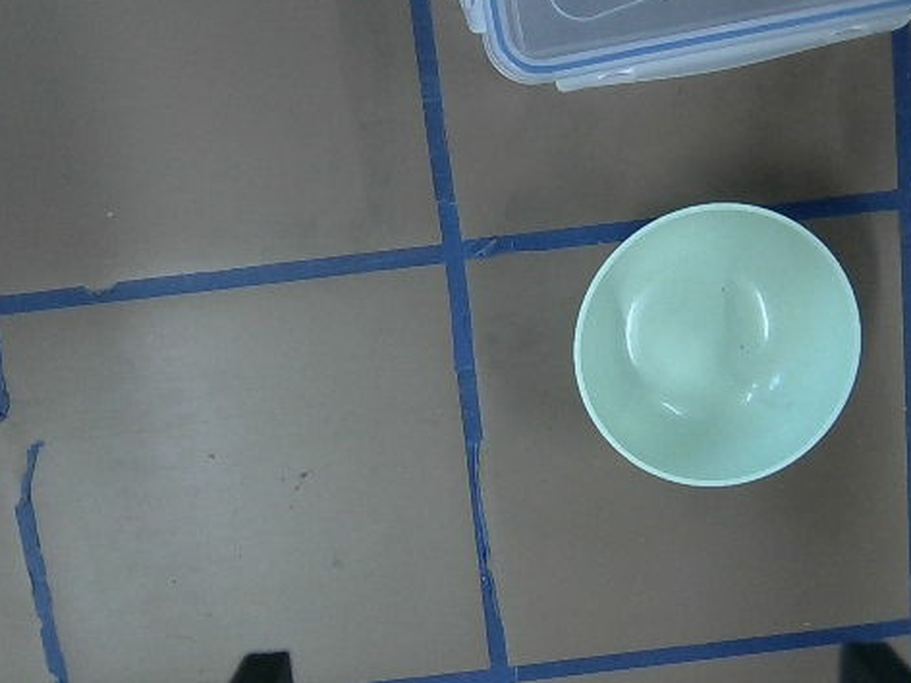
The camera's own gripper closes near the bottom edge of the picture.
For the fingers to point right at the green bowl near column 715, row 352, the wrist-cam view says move up.
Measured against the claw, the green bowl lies right.
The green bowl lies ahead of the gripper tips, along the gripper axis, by 0.319 m.
